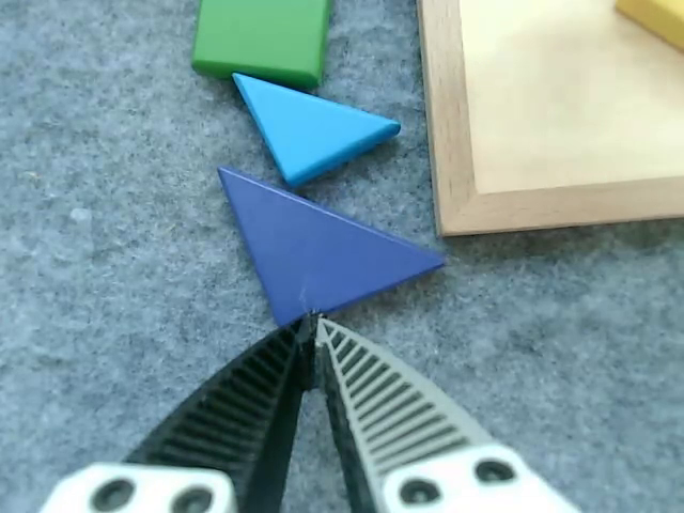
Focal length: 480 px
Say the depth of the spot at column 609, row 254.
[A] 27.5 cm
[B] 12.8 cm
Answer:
B
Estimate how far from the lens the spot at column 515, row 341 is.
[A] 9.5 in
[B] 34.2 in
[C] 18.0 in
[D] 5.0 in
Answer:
D
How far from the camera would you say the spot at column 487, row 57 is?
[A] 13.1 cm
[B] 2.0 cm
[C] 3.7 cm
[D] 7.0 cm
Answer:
A
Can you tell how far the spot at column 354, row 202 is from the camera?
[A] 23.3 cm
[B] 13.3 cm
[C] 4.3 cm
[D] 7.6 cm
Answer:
B
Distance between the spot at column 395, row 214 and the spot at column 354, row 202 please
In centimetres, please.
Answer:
1.2 cm.
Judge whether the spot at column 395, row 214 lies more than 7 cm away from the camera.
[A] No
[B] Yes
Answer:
B
